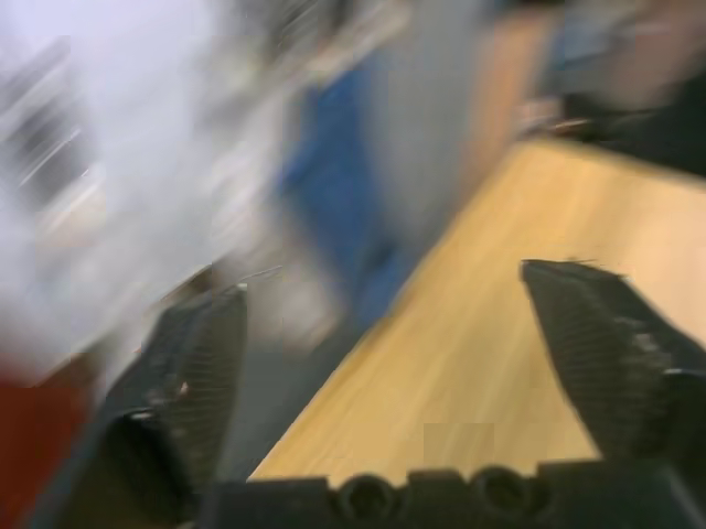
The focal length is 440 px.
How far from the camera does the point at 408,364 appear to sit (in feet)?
0.972

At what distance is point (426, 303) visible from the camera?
0.329m

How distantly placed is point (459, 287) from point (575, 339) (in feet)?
0.843

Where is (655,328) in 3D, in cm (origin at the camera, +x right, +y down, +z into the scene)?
(5.0, 1.2, 7.2)

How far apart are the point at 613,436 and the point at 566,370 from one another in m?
0.014

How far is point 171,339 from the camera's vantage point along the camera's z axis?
7.5 cm

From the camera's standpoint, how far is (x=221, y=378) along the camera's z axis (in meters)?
0.083

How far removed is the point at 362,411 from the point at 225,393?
203 millimetres

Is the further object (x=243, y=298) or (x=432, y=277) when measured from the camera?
(x=432, y=277)

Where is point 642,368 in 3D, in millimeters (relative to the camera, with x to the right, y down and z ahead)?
(45, 17, 68)

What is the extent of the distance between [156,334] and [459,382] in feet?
0.799

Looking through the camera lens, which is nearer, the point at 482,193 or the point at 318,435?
the point at 318,435

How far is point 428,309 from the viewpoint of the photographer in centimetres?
32.5

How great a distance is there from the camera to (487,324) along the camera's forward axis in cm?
31.5

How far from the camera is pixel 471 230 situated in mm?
382

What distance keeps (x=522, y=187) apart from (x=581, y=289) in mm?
383

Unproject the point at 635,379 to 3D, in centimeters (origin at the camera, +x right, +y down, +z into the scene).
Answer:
(4.5, 1.9, 6.9)

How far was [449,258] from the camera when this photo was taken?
0.357 meters

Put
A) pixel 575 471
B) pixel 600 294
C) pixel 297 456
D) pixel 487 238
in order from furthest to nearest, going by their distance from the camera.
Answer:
pixel 487 238, pixel 297 456, pixel 600 294, pixel 575 471

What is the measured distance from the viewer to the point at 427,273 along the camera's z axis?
0.348 m

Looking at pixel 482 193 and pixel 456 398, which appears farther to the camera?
pixel 482 193

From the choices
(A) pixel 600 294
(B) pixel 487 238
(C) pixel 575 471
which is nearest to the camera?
(C) pixel 575 471

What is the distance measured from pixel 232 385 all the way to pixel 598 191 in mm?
450
